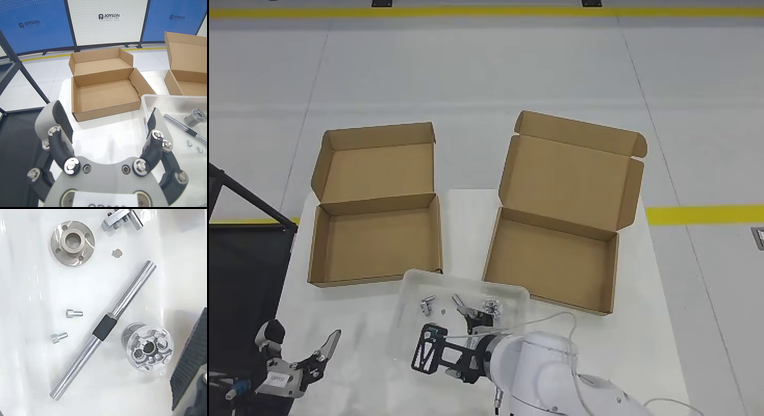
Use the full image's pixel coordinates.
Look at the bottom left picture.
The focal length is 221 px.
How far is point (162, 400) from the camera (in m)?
0.328
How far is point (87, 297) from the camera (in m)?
0.303
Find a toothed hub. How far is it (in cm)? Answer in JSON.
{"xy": [146, 347], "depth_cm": 26.4}
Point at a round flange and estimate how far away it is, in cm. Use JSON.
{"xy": [73, 242], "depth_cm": 28.4}
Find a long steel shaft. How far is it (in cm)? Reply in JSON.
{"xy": [125, 298], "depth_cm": 30.5}
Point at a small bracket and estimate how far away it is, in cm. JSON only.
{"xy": [122, 218], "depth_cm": 29.3}
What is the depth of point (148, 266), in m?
0.303
